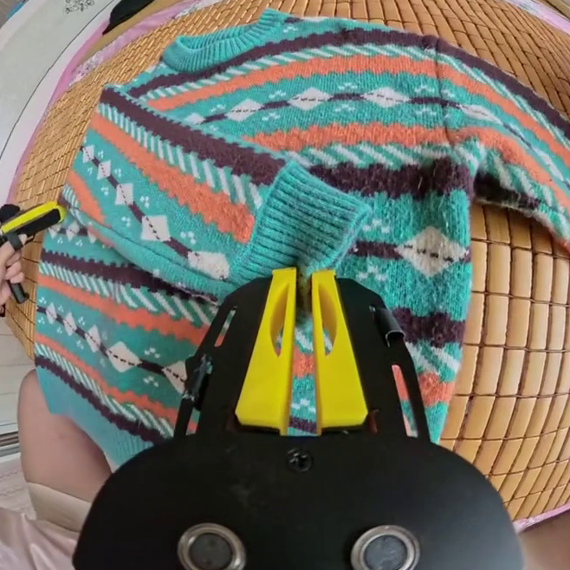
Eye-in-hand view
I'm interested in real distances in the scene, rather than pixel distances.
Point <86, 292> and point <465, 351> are 41.4 cm apart.
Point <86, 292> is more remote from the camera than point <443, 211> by 12.0 cm.
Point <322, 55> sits 19.2 cm from the camera.
